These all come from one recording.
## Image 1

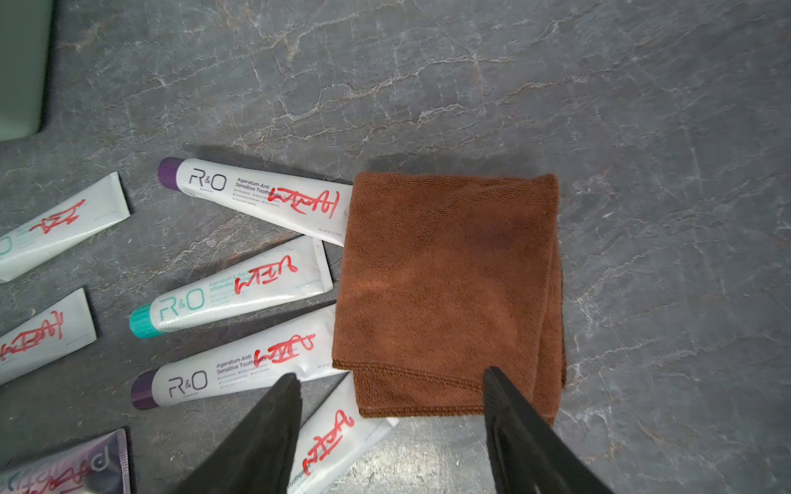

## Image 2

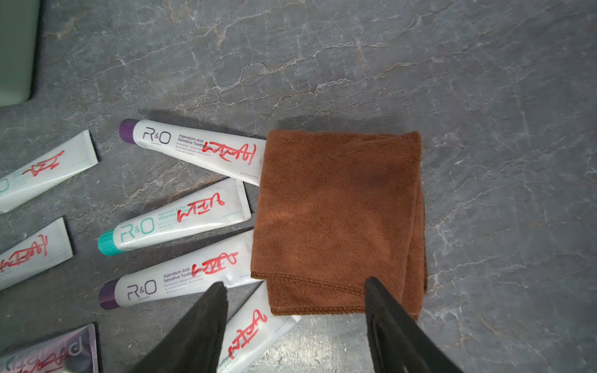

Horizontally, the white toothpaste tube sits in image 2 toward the left.
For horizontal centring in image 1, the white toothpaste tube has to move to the right.
